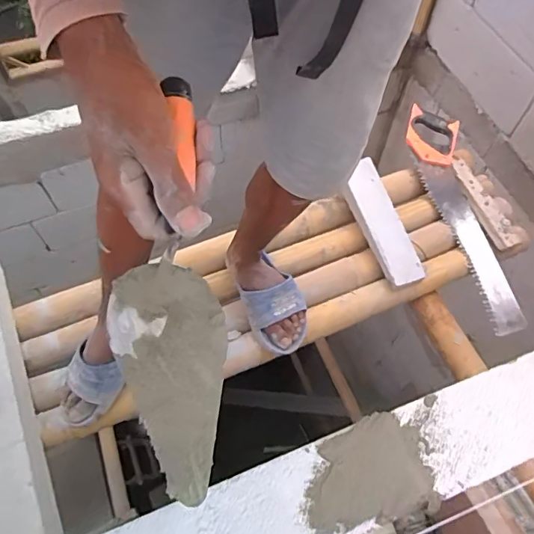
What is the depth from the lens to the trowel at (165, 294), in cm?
34.0
